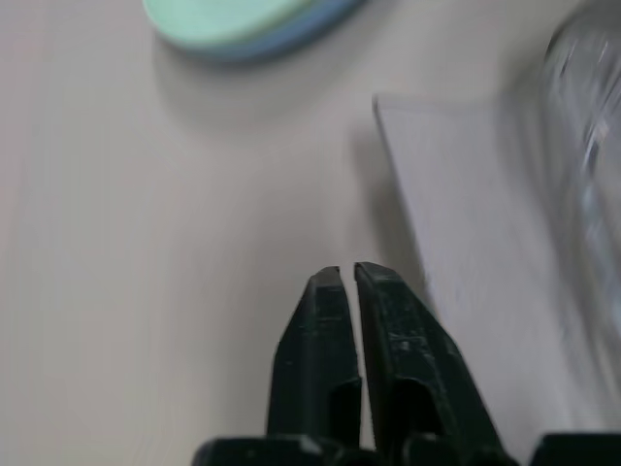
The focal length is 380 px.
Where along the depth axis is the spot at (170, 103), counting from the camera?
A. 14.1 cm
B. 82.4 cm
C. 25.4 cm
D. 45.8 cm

C. 25.4 cm

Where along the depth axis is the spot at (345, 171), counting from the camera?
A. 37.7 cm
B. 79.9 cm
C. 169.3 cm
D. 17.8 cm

D. 17.8 cm

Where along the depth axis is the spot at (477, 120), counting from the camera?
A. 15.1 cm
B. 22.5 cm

A. 15.1 cm

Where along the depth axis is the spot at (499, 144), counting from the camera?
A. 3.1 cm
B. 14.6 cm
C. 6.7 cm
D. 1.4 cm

B. 14.6 cm

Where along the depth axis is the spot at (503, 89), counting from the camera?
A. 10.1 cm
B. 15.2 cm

B. 15.2 cm

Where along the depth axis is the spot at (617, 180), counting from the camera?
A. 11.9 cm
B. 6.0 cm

A. 11.9 cm

